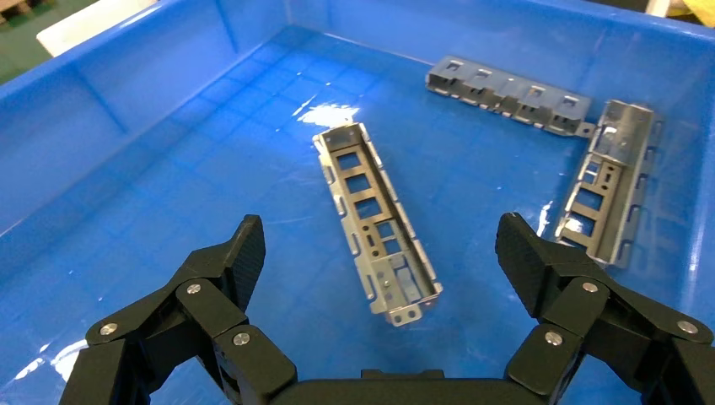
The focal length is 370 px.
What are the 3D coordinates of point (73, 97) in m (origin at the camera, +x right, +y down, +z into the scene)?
(-0.185, -0.071, 0.236)

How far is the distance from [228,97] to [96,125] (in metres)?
0.095

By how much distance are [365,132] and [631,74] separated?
176 millimetres

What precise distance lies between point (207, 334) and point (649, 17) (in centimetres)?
28.5

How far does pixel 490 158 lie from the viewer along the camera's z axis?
0.250 meters

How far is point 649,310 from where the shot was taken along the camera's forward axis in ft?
0.319

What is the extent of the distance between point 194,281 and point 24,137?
0.203 metres

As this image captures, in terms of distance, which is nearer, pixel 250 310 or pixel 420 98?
pixel 250 310

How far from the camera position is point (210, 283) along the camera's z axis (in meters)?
0.108

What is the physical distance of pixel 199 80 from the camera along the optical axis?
0.306m

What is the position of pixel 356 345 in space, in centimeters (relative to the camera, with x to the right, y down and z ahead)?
(-0.1, 7.1, 18.7)

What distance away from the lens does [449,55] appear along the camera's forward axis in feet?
0.970

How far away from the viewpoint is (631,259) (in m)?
0.181

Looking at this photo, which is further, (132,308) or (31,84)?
(31,84)

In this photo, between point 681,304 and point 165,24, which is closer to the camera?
point 681,304

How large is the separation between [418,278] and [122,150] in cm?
23.5

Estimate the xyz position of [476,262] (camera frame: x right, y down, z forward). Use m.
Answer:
(0.067, 0.032, 0.208)

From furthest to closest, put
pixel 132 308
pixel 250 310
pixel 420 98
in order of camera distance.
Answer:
pixel 420 98 > pixel 250 310 > pixel 132 308

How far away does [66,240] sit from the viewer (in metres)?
0.230

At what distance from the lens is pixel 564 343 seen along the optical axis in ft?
0.265

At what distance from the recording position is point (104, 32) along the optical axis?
243 mm

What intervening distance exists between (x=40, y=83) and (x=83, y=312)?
0.139 m

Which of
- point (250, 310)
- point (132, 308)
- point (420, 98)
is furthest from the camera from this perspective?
point (420, 98)
